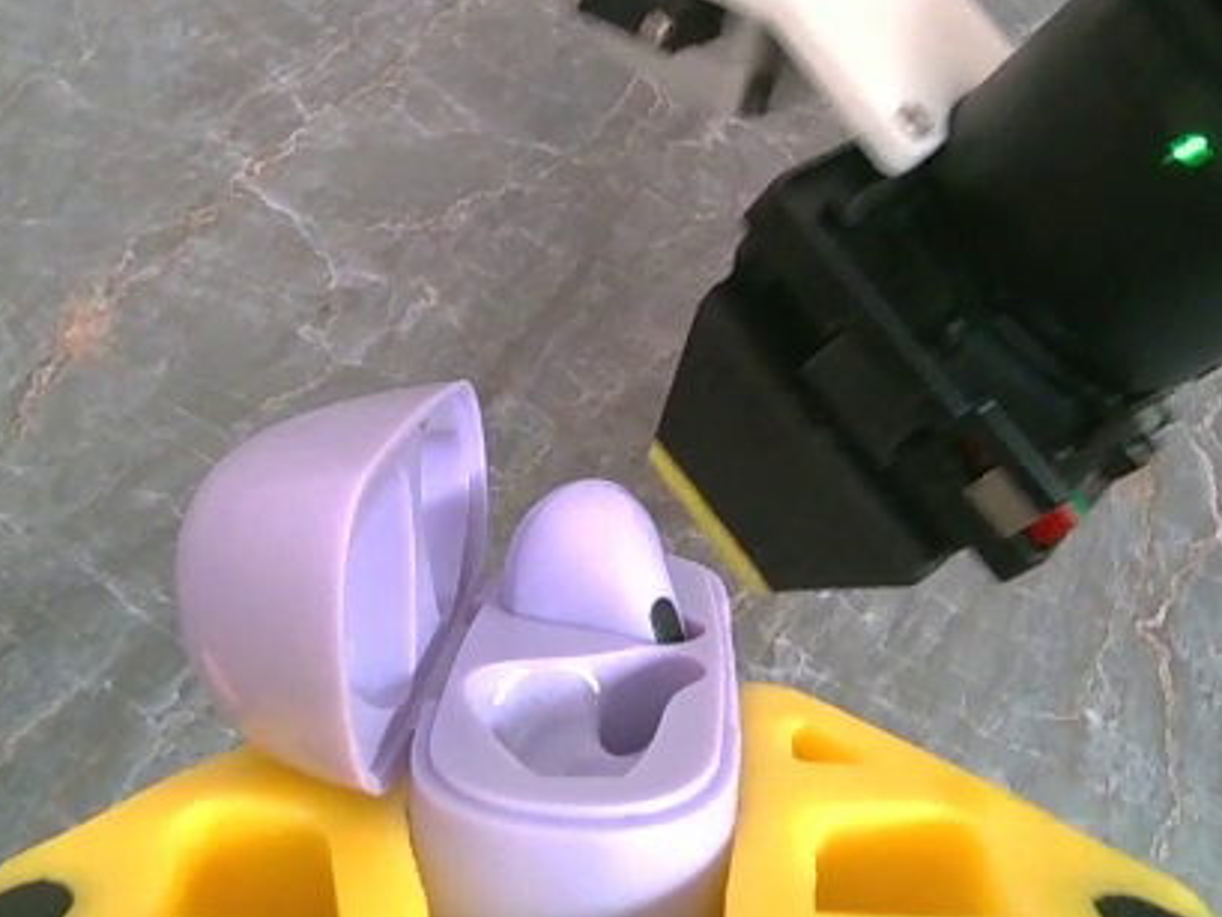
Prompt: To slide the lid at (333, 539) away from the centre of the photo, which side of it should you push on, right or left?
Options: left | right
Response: right

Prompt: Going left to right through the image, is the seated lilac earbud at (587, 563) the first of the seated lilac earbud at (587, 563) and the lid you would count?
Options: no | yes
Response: no

